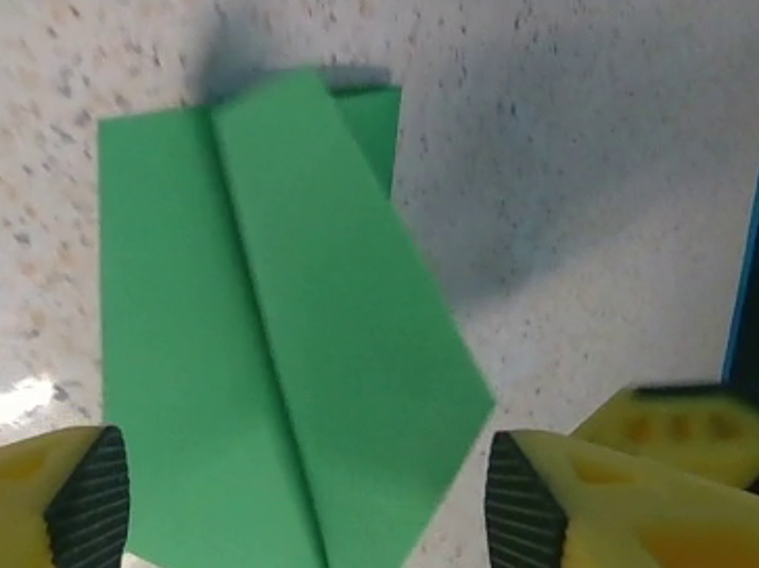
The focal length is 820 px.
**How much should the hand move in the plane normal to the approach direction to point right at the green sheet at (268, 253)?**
In the gripper's frame, pointing the fingers straight at the green sheet at (268, 253) calls for a shift of 0.4 in left and 1.3 in down.

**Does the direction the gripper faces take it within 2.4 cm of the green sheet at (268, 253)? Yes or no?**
no

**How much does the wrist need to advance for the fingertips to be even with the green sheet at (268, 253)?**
For the fingertips to be even with the green sheet at (268, 253), the arm must advance 3.9 in.

